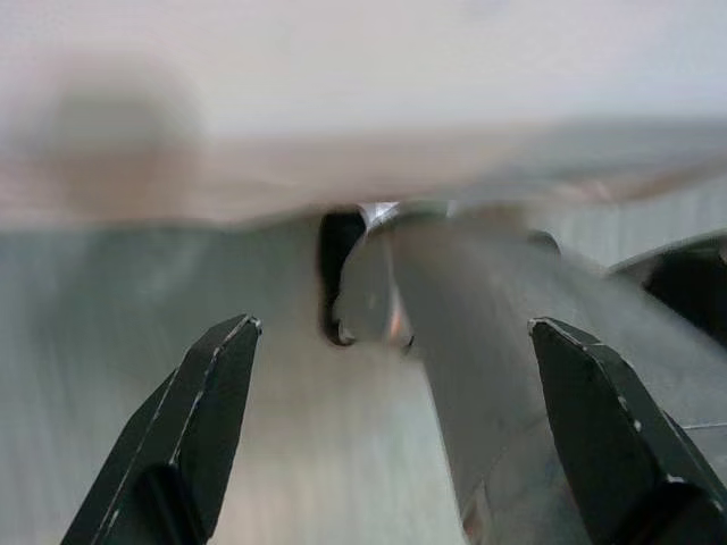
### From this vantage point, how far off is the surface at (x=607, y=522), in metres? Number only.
0.080

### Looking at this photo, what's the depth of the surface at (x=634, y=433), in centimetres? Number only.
7.1

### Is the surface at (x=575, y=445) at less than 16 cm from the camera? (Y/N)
Y.

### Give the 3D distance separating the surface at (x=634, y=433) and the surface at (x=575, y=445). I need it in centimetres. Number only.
2.0

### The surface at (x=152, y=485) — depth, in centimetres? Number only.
6.6

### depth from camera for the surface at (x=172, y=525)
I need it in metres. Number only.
0.069

